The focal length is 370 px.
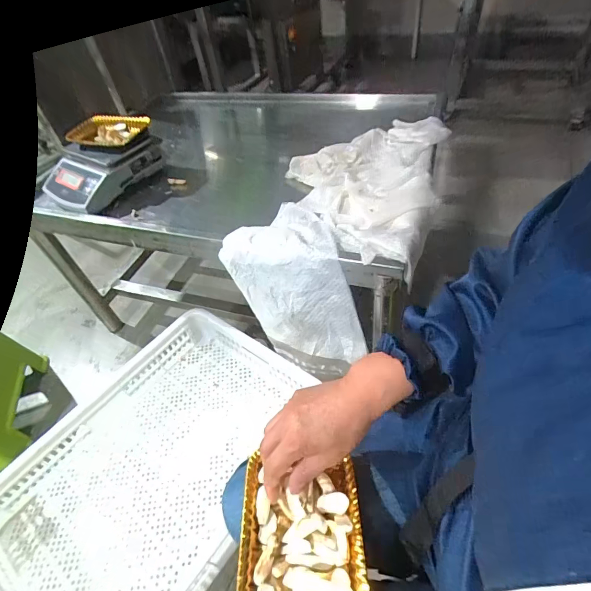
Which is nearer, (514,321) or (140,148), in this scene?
(514,321)

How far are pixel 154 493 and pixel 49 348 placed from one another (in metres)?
0.768

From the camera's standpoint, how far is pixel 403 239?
60.4cm

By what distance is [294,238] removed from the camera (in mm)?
640

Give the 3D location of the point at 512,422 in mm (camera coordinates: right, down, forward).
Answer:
(137, 81, 233)

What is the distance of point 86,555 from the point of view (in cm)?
64.1

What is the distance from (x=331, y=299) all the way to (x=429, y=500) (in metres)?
0.374

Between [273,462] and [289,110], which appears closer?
[273,462]

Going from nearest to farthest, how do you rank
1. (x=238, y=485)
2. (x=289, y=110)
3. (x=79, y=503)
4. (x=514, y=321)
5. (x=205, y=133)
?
1. (x=514, y=321)
2. (x=238, y=485)
3. (x=79, y=503)
4. (x=289, y=110)
5. (x=205, y=133)

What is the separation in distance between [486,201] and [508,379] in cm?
135.1

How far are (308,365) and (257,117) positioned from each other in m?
0.773

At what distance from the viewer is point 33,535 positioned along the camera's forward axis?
26.12 inches

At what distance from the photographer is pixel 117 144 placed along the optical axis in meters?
0.787

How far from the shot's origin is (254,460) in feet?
1.394

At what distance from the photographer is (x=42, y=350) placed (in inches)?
47.52

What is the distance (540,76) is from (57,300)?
217.3 cm

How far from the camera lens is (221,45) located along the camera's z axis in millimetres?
1745

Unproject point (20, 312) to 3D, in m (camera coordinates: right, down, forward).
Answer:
(-0.953, 0.059, 1.270)

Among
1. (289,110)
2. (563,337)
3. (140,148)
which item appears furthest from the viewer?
(289,110)

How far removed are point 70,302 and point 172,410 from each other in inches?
29.10

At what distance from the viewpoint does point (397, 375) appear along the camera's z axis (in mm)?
363

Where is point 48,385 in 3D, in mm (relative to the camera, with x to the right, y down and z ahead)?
(-720, 263, 1068)

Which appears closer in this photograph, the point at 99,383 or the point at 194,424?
the point at 194,424
